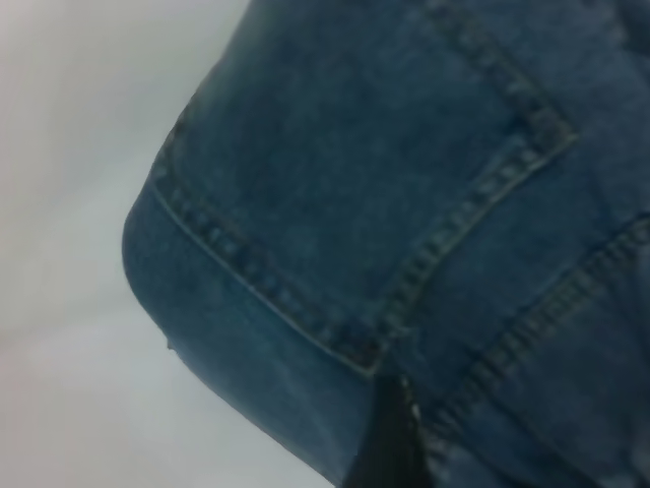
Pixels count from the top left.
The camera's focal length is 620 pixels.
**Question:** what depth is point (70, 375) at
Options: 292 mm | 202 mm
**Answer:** 292 mm

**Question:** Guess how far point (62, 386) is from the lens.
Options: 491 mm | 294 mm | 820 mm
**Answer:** 294 mm

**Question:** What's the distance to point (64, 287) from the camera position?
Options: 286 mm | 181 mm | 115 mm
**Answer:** 286 mm

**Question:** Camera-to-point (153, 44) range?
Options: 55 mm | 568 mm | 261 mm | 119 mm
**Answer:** 261 mm

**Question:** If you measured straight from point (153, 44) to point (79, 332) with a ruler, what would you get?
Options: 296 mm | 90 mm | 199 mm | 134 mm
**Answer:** 134 mm

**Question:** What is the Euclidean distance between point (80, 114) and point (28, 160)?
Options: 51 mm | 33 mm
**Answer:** 33 mm

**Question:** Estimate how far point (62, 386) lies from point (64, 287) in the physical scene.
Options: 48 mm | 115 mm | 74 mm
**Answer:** 48 mm

